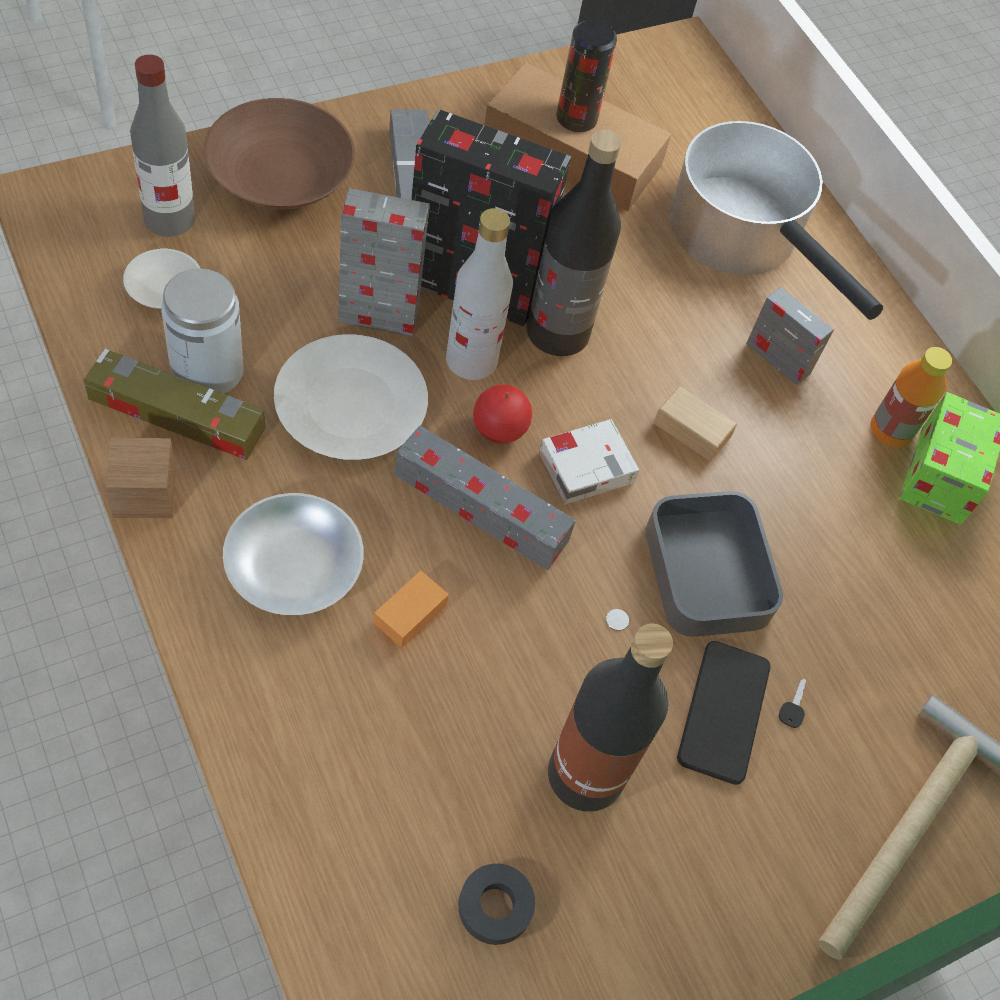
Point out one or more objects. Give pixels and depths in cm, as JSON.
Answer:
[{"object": "pot", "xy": [756, 191], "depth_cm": 172.8}, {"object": "bowl", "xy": [279, 153], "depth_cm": 166.2}]

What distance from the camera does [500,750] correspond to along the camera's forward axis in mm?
1295

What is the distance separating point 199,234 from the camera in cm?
158.4

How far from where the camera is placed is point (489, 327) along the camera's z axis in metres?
1.44

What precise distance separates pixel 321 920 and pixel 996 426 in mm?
895

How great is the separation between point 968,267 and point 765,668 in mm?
555

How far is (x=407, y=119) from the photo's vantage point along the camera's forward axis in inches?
65.88

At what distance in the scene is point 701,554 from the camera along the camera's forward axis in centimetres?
143.4

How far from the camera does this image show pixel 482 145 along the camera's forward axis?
140.8 centimetres

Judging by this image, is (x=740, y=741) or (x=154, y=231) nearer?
(x=740, y=741)

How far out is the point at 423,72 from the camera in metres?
3.11

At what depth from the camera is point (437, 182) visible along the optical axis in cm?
143.0

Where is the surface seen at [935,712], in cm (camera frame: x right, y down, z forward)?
(43.9, 21.4, 134.6)

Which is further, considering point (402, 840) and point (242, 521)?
point (242, 521)

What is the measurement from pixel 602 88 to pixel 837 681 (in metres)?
0.76

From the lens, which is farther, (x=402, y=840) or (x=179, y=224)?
(x=179, y=224)

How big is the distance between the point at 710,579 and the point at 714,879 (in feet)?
1.05

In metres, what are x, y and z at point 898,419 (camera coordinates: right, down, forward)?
(0.449, -0.091, 1.505)
